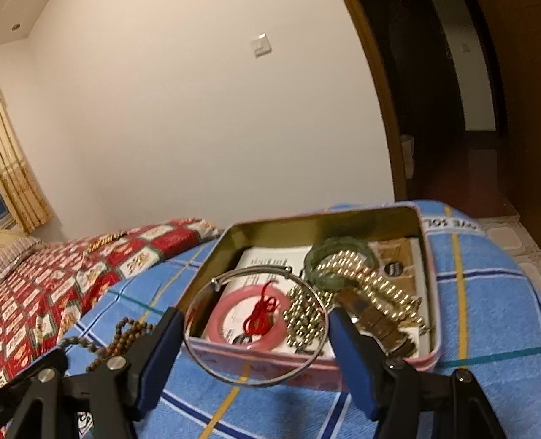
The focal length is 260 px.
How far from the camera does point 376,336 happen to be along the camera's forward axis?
5.80 inches

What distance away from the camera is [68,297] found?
363 mm

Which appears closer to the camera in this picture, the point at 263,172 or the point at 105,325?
the point at 105,325

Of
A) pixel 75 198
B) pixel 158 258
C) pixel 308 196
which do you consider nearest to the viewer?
pixel 158 258

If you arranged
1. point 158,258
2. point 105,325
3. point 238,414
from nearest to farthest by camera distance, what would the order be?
point 238,414
point 105,325
point 158,258

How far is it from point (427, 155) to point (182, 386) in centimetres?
260.3

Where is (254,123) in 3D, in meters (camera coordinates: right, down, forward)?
(-0.074, -0.475, 1.210)

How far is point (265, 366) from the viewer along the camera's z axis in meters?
0.142

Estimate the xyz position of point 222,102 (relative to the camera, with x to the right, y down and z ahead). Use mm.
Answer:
(-230, -595, 1196)

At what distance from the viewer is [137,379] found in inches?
2.34

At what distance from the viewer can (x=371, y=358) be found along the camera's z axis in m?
0.074

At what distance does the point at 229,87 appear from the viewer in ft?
3.752

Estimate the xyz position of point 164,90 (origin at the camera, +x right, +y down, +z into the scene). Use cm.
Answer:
(-56.7, -73.4, 122.8)

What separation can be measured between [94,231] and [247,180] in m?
1.602

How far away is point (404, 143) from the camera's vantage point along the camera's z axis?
5.205 ft

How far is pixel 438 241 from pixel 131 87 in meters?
1.664

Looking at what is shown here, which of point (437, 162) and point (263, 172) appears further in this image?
point (437, 162)

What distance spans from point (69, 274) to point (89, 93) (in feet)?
5.115

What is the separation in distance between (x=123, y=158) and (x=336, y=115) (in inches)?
54.52

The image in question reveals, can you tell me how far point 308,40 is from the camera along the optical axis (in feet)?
3.039

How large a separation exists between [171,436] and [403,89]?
9.190 ft

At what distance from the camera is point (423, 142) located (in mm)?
2266

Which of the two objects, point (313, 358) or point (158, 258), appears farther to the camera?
point (158, 258)
